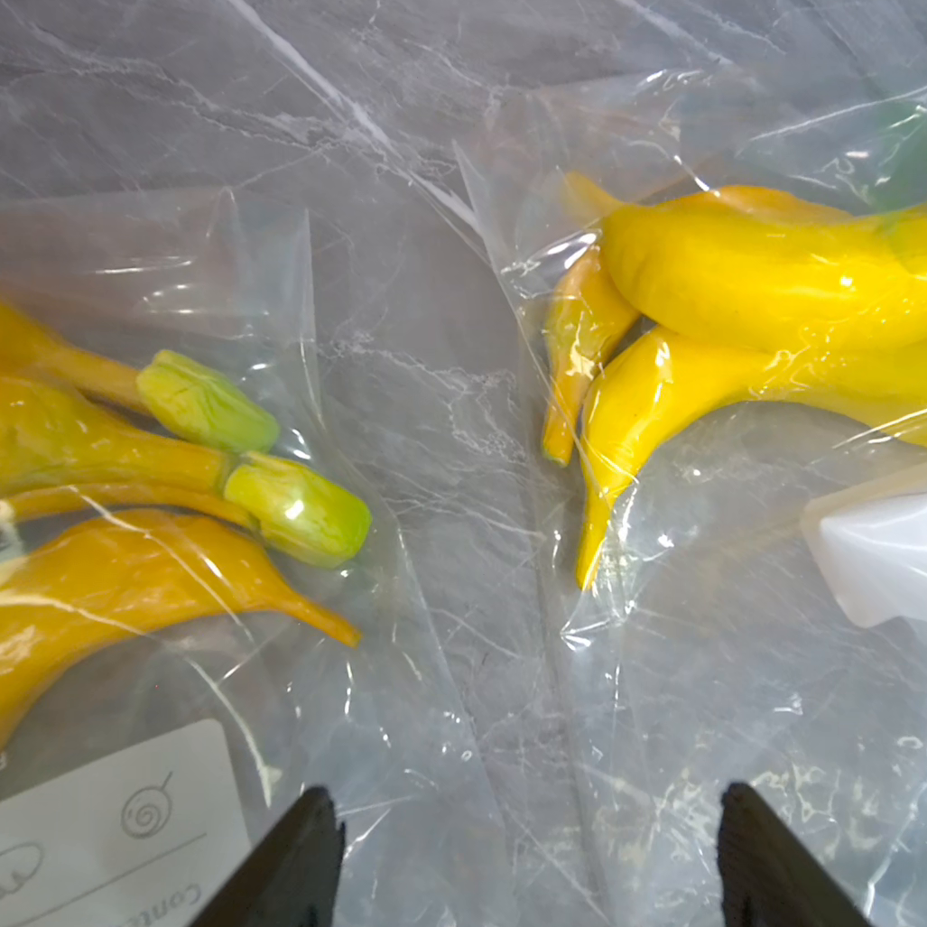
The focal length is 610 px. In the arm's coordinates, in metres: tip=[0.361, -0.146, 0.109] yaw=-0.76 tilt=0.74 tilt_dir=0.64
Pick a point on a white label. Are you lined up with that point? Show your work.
White label: at (18, 915)
Where the gripper would land if lowered straight down: (487, 733)
Gap right in the image ~ -0.095 m
Gap up in the image ~ -0.022 m
Image right, in the arm's axes = (cos(yaw), sin(yaw)) = (cos(-0.76), sin(-0.76)) = (0.725, -0.689)
Image up, in the arm's axes = (-sin(yaw), cos(yaw)) = (0.689, 0.725)
Move = gap right * image right + gap up * image up = -0.095 * (0.725, -0.689) + (-0.022) * (0.689, 0.725) = (-0.084, 0.050) m
Goal = tip + move = (0.361, -0.146) + (-0.084, 0.050) = (0.277, -0.096) m
Distance to move = sqrt((-0.084)**2 + 0.050**2) = 0.098 m
Lined up (within 0.02 m)? 0.098 >= 0.02, so no
